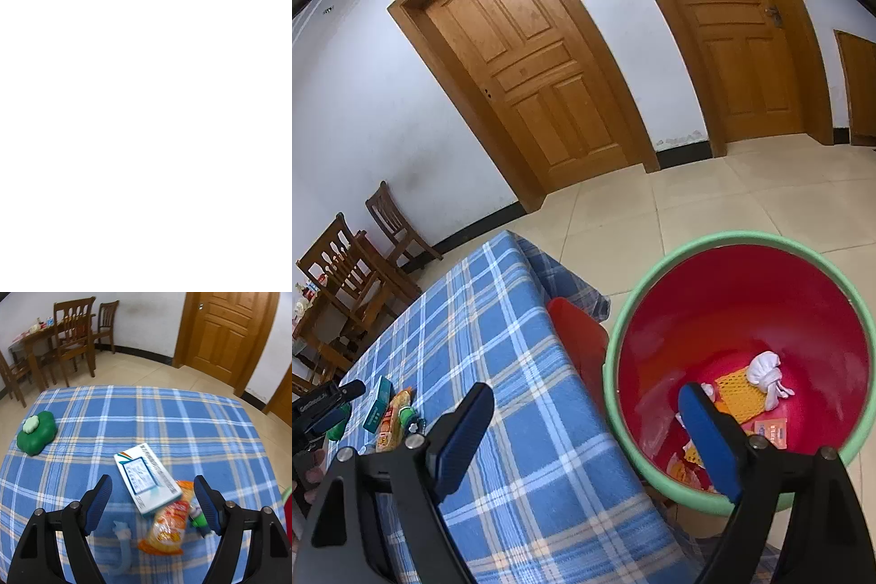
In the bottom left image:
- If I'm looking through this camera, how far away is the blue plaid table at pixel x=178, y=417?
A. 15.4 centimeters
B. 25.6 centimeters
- B.
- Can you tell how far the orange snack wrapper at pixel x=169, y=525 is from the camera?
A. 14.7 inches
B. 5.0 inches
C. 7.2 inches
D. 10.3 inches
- B.
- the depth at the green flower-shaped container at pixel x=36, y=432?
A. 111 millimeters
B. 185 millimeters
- B.
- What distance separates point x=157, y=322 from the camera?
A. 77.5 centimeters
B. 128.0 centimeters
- B.
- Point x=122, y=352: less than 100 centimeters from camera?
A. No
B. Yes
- A.
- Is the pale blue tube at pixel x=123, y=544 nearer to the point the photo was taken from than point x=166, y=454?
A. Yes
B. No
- A.
